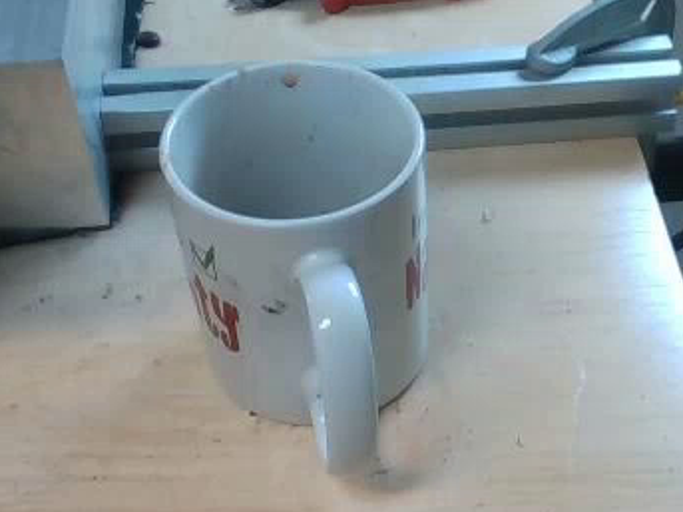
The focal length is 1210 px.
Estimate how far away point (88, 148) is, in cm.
46.6
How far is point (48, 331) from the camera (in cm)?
46.2
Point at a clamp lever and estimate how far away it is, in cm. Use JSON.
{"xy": [598, 24], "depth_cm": 52.5}
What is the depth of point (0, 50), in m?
0.439
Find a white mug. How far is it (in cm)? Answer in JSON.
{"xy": [299, 238], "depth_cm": 36.2}
